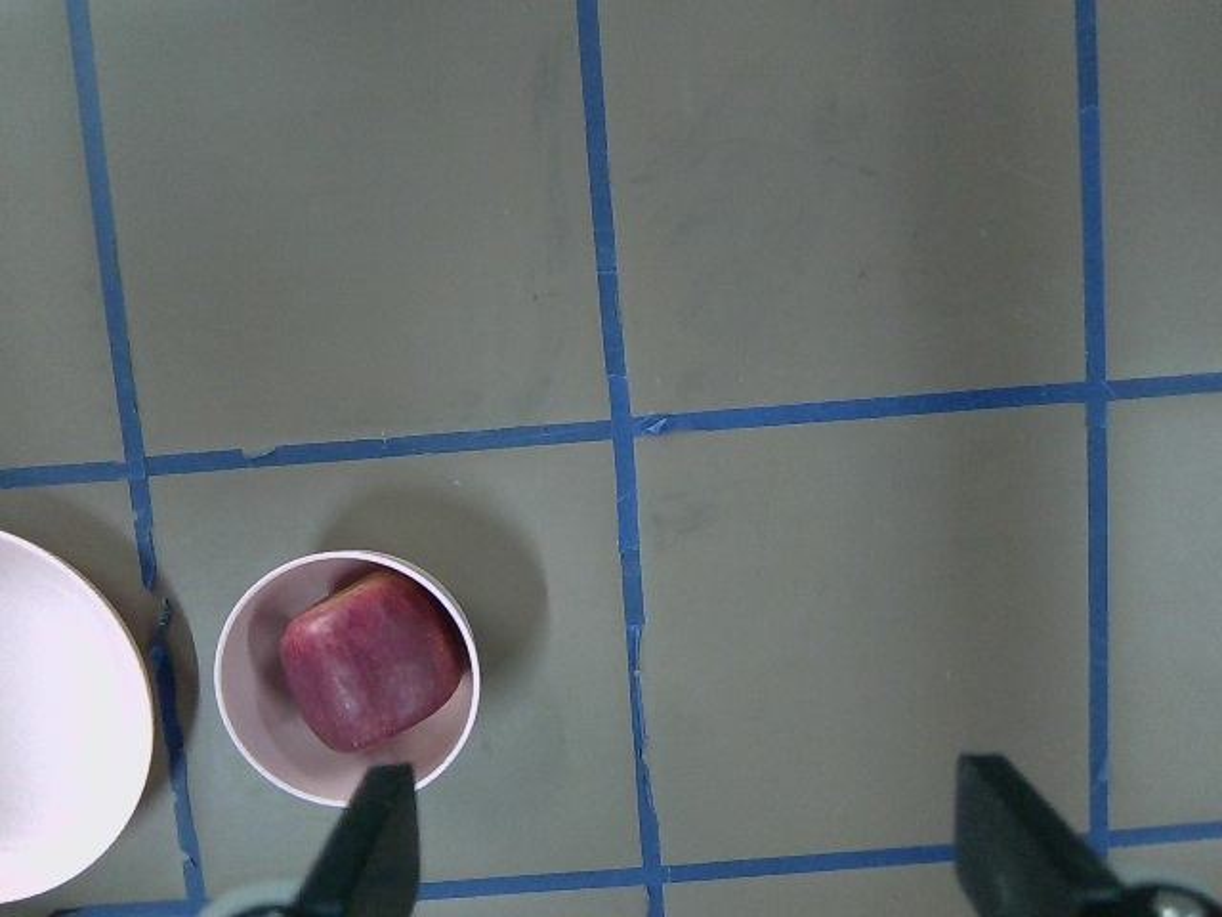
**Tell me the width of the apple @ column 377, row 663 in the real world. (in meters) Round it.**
0.08 m

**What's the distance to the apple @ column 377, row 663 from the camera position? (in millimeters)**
385 mm

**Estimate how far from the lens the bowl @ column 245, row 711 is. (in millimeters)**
406 mm

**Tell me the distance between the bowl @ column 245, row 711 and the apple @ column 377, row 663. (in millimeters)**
75 mm

